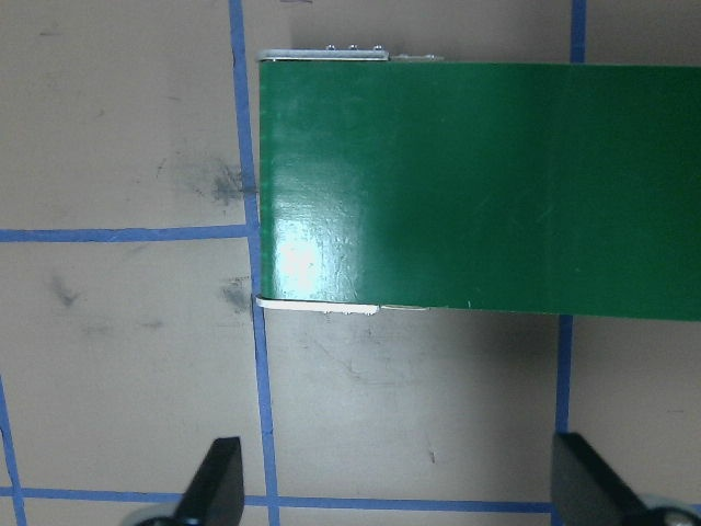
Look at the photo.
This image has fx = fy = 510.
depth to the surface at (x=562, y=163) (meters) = 0.312
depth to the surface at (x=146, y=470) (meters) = 0.449
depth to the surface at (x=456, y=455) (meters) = 0.420
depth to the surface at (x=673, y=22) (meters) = 0.348
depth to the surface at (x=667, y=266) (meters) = 0.316
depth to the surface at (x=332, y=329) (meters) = 0.411
